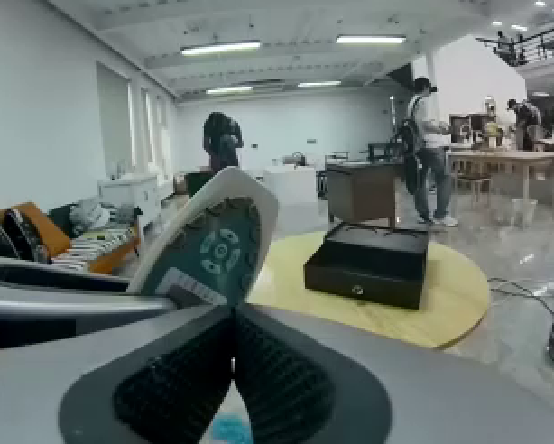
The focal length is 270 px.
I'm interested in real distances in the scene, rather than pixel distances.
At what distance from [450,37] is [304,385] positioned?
559.3cm

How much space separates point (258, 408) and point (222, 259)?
0.228ft

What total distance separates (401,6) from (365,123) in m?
2.455

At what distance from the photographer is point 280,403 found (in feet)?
0.284

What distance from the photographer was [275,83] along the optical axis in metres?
4.808

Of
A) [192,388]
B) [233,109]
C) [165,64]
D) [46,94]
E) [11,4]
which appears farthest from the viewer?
[233,109]

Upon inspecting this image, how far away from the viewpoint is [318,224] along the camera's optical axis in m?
3.503

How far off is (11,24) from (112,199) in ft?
7.202

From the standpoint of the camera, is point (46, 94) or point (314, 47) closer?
point (46, 94)

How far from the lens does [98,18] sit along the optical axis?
233.5 cm

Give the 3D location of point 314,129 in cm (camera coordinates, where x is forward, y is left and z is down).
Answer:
(514.4, -77.4, -178.8)

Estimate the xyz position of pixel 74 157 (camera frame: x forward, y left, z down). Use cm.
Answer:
(242.2, 219.1, -63.2)

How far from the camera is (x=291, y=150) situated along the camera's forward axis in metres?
5.168

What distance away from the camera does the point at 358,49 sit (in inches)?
178.92

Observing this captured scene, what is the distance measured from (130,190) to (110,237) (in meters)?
1.032

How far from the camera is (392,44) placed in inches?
173.97

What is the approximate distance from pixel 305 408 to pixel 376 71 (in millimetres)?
6069

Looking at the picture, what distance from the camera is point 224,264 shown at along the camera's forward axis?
0.139m

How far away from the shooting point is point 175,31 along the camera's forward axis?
3.140 meters

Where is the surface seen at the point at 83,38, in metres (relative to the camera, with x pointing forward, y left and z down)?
(2.340, 2.340, -2.189)

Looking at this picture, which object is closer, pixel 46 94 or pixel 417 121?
pixel 46 94

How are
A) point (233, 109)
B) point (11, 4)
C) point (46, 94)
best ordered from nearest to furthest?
point (11, 4), point (46, 94), point (233, 109)

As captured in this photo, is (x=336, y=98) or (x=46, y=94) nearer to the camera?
(x=46, y=94)
